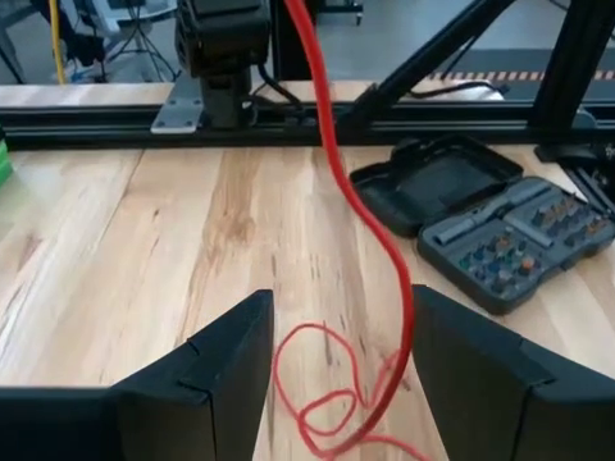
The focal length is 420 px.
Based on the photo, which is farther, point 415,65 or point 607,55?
point 607,55

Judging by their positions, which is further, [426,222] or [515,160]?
[515,160]

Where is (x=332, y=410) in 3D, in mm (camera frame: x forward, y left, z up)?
(248, -15, -108)

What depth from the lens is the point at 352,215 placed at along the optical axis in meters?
0.381

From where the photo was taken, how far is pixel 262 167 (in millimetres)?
441

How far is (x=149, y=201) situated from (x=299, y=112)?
0.199 metres

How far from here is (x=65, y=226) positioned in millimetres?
373

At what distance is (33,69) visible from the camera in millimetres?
2377

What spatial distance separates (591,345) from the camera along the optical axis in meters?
0.280

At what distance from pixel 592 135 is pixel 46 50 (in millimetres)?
3054

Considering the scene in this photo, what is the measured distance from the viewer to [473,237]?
33.2 centimetres

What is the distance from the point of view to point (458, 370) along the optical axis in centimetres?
7.8

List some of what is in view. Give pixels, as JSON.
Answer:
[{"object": "thin red cord", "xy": [327, 141]}]

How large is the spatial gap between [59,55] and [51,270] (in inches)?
27.31

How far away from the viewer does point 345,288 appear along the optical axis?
31.8cm

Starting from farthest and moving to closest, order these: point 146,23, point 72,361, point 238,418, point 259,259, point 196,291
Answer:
point 146,23, point 259,259, point 196,291, point 72,361, point 238,418

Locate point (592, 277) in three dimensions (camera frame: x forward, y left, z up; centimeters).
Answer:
(32.5, -22.5, -3.7)

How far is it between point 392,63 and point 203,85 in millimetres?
2410
